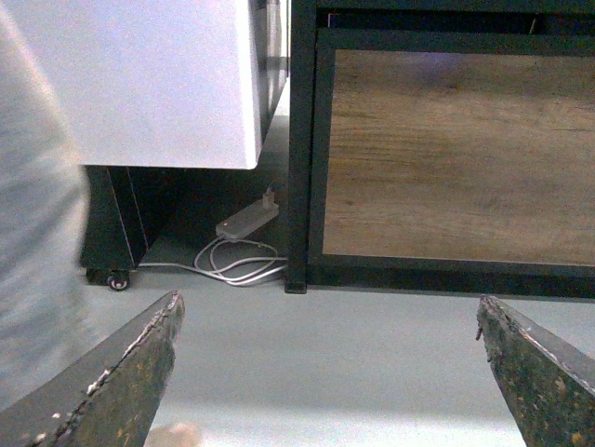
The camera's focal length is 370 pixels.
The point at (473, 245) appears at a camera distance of 76.8cm.
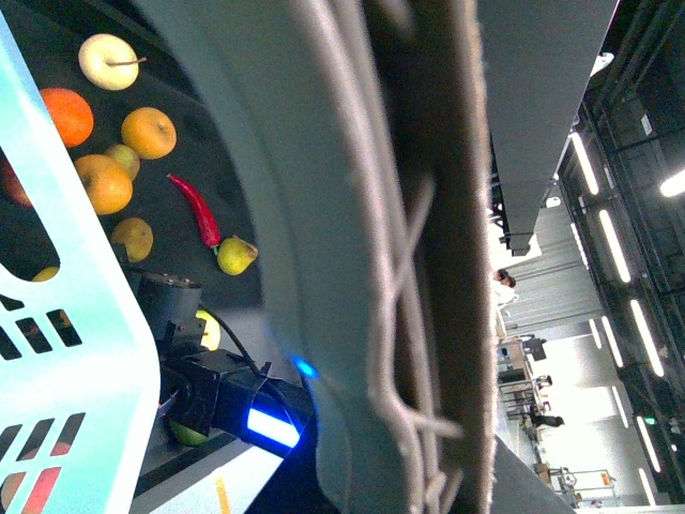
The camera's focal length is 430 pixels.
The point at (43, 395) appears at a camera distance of 23.1cm.
